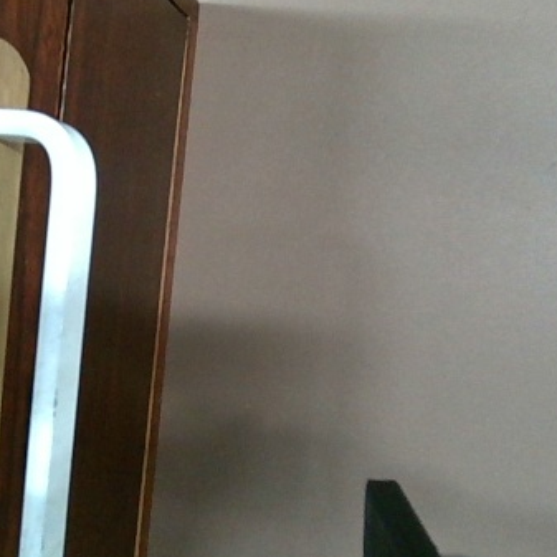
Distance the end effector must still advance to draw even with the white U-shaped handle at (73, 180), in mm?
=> 17 mm
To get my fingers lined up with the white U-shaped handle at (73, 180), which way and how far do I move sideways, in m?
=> left 0.028 m
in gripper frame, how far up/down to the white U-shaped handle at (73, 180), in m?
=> up 0.086 m
